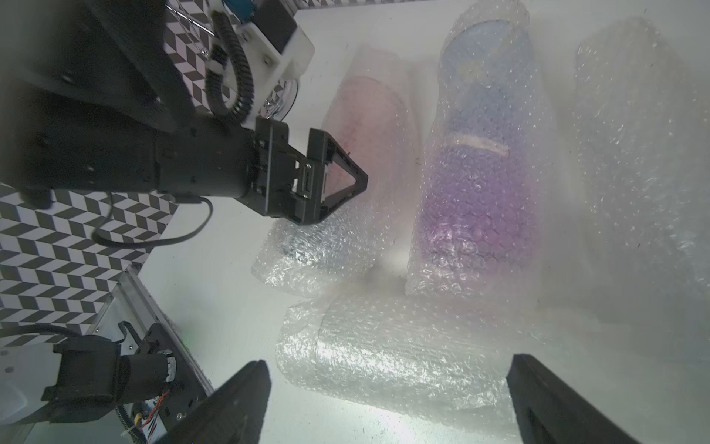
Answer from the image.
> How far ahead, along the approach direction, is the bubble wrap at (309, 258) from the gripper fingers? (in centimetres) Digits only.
16.9
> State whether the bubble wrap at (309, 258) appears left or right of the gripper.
left
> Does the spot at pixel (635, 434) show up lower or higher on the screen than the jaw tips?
lower
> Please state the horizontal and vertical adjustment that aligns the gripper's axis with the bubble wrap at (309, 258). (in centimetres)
left 6.3, down 6.2
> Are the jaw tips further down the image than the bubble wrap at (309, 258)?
yes
